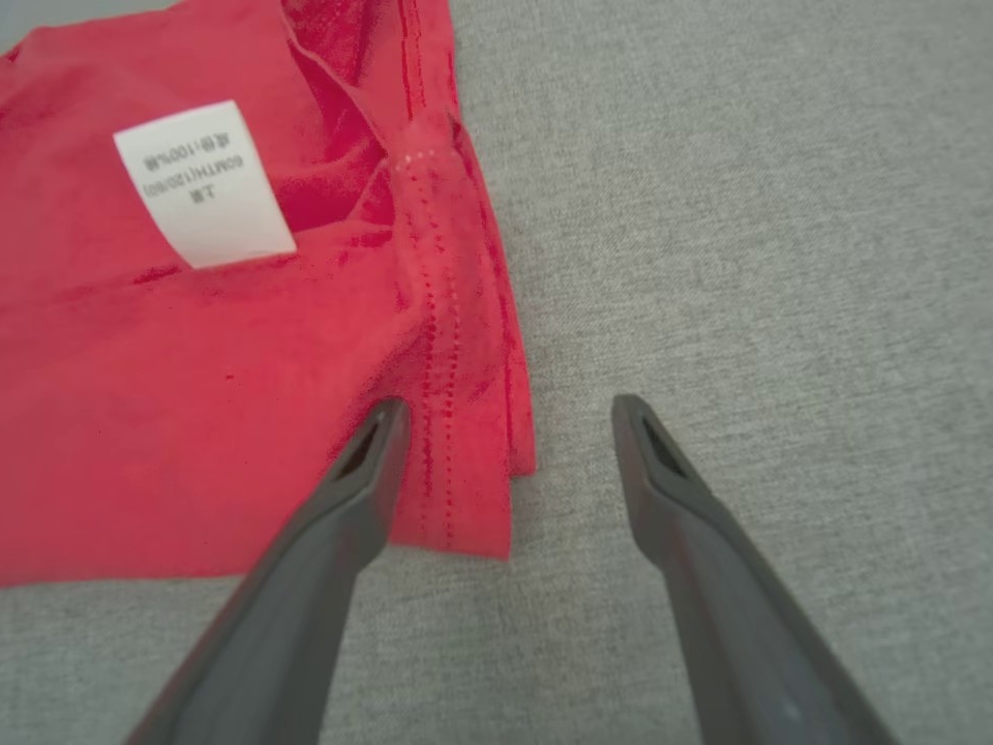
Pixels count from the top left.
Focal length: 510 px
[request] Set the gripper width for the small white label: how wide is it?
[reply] Around 2.7cm, I'd say.
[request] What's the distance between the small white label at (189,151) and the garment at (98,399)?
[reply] Looks like 7.5cm.
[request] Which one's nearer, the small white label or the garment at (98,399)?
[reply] The small white label.
